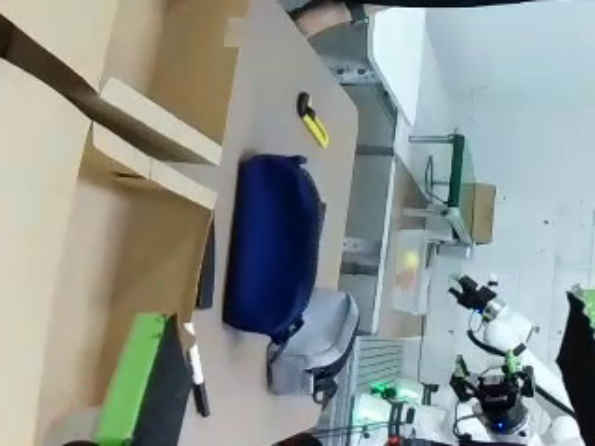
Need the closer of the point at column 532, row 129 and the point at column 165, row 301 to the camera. point at column 165, row 301
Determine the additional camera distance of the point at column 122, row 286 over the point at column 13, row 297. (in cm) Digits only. 23.9
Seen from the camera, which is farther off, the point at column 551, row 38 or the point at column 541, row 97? point at column 541, row 97
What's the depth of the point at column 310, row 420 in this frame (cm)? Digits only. 115.4
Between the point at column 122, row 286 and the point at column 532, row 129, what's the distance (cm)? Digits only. 383.8
